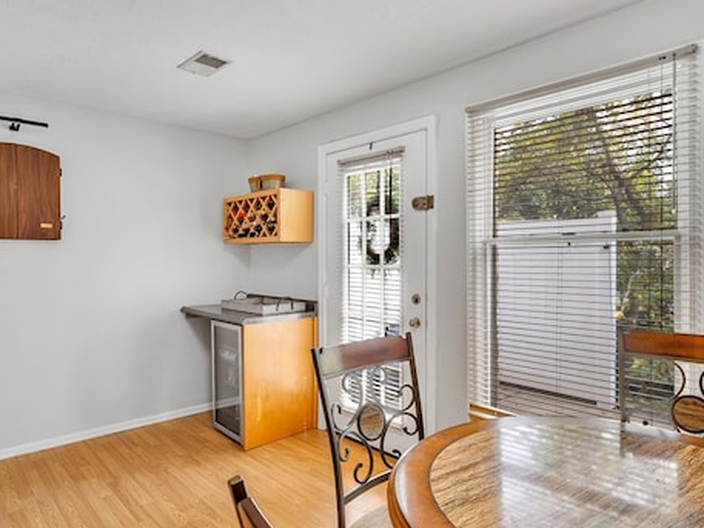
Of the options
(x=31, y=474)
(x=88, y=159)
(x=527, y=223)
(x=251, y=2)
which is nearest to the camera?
(x=251, y=2)

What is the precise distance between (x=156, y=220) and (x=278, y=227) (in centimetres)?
104

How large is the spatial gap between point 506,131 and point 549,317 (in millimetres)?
981

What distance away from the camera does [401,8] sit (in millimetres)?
2028

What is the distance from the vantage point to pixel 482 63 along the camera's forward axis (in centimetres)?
254

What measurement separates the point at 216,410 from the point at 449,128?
265 cm

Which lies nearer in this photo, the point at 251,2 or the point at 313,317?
the point at 251,2

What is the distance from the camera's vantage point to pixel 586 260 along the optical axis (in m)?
2.16

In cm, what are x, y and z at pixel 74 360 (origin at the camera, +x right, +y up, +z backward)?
(-198, -69, -330)

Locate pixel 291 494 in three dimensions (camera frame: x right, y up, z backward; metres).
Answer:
(-0.33, -1.27, -2.56)

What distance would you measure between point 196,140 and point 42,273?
1.57 meters

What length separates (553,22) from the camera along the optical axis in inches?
85.3

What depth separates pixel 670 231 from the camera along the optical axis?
6.29ft

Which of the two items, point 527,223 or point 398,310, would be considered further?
point 398,310

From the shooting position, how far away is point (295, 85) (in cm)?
291

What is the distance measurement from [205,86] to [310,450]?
2.47m

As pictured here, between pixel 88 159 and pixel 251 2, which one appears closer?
pixel 251 2

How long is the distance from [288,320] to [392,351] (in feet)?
5.66

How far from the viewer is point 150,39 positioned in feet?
7.48

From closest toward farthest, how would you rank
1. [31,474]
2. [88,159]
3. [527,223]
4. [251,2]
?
[251,2], [527,223], [31,474], [88,159]

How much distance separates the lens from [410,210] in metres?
2.89

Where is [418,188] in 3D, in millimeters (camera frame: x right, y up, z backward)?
(402, 460, -2841)

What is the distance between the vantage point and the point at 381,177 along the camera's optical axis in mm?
3085
